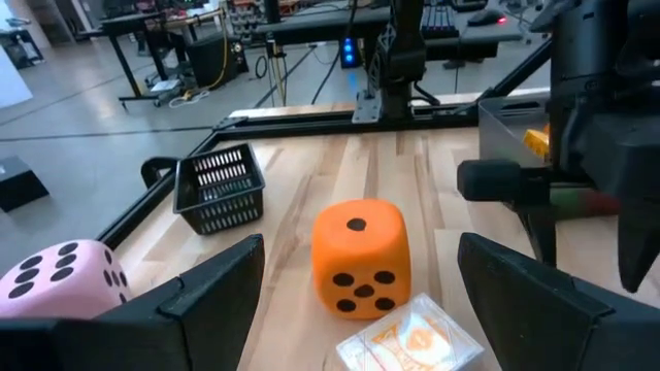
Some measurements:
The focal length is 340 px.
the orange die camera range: 26.0 cm
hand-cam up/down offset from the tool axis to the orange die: down by 8.1 cm
